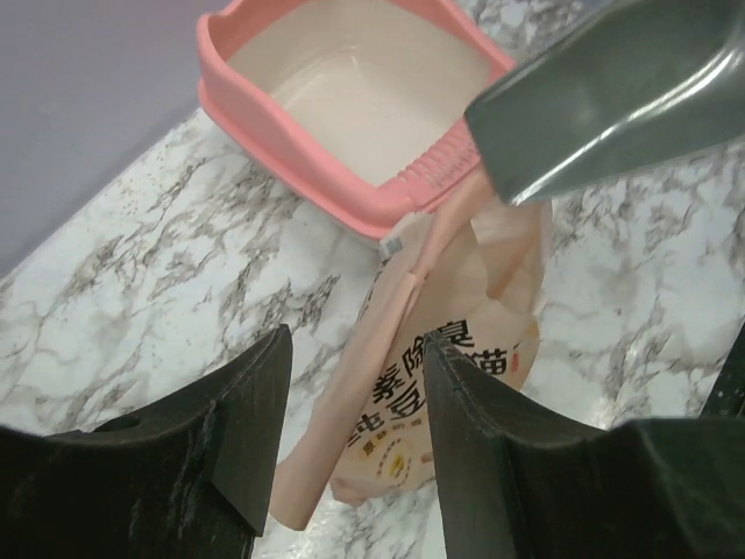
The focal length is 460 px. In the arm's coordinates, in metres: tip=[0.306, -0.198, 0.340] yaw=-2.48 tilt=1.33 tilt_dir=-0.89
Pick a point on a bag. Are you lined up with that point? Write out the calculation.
Bag: at (366, 441)
Going straight down, the gripper lands at: (367, 371)
Offset right in the image: about -0.015 m
Offset up in the image: about -0.011 m
Image right, in the arm's axes = (cos(yaw), sin(yaw)) = (cos(-2.48), sin(-2.48)) = (-0.789, -0.614)
Image up, in the arm's axes = (-sin(yaw), cos(yaw)) = (0.614, -0.789)
Move = offset right * image right + offset up * image up = -0.015 * (-0.789, -0.614) + (-0.011) * (0.614, -0.789) = (0.005, 0.018) m
New position = tip + move = (0.306, -0.198) + (0.005, 0.018) = (0.311, -0.180) m
Distance to move = sqrt(0.005^2 + 0.018^2) = 0.019 m
Lined up (within 0.02 m)? 0.019 < 0.02, so yes
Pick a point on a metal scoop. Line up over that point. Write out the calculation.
Metal scoop: at (640, 87)
Going straight down, the gripper lands at: (367, 371)
Offset right in the image: about 0.123 m
Offset up in the image: about 0.115 m
Image right, in the arm's axes = (cos(yaw), sin(yaw)) = (cos(-2.48), sin(-2.48)) = (-0.789, -0.614)
Image up, in the arm's axes = (-sin(yaw), cos(yaw)) = (0.614, -0.789)
Move = offset right * image right + offset up * image up = 0.123 * (-0.789, -0.614) + 0.115 * (0.614, -0.789) = (-0.026, -0.166) m
New position = tip + move = (0.306, -0.198) + (-0.026, -0.166) = (0.280, -0.364) m
Distance to move = sqrt((-0.026)^2 + (-0.166)^2) = 0.168 m
Lined up already (within 0.02 m)? 0.168 >= 0.02, so no
